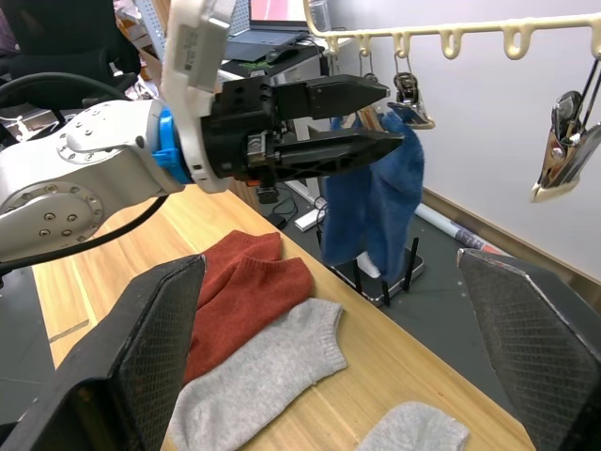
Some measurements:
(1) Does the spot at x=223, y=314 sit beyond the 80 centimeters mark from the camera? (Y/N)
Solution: N.
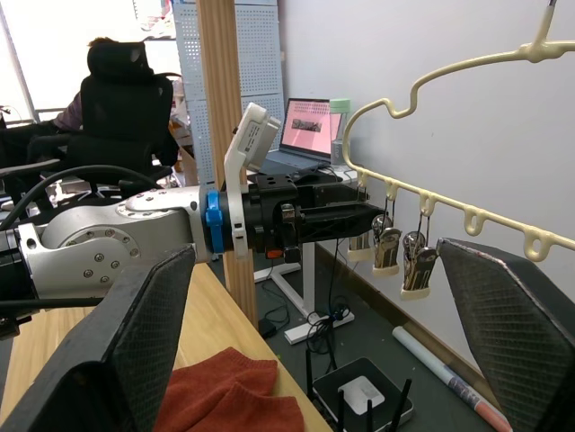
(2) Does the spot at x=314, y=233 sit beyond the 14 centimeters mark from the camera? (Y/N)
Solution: Y.
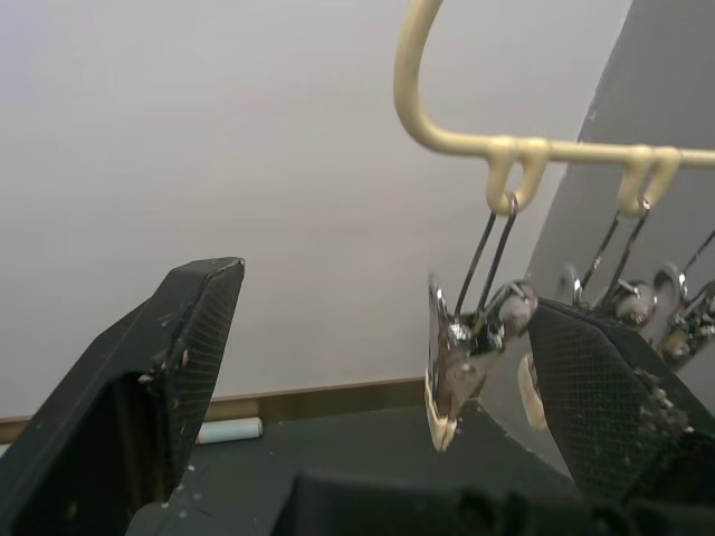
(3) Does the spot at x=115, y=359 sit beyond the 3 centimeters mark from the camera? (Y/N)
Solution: Y.
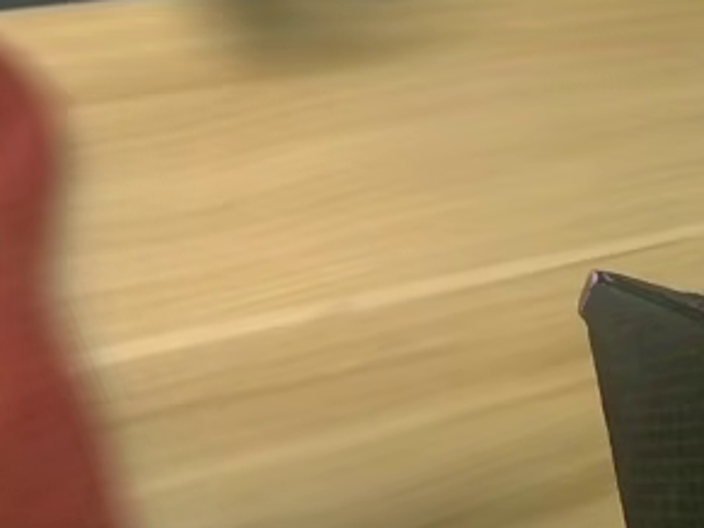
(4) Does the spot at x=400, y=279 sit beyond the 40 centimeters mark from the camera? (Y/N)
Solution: N.
